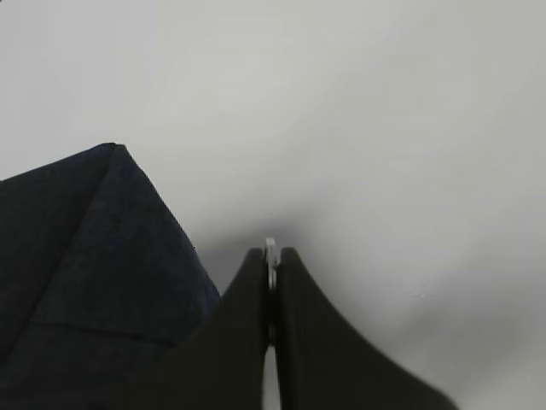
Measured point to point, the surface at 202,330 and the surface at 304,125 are 11.2 inches apart.
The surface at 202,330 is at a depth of 3.1 inches.
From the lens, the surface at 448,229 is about 11.7 inches away.
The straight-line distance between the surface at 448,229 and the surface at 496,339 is 3.0 inches.
